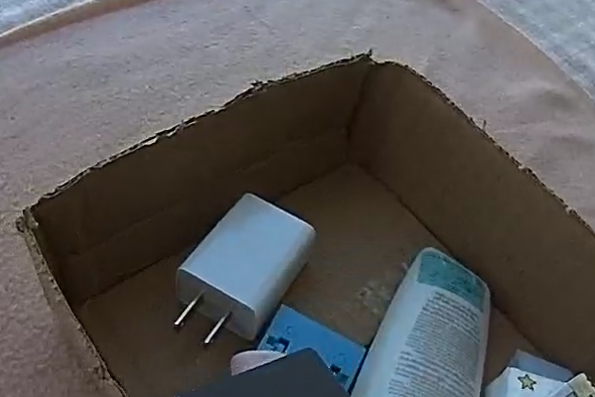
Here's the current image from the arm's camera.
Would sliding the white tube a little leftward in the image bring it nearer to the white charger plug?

yes

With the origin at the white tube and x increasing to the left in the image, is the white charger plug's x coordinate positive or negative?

positive

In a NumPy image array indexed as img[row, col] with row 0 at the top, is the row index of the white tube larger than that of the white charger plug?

yes

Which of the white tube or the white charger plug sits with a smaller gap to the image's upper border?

the white charger plug

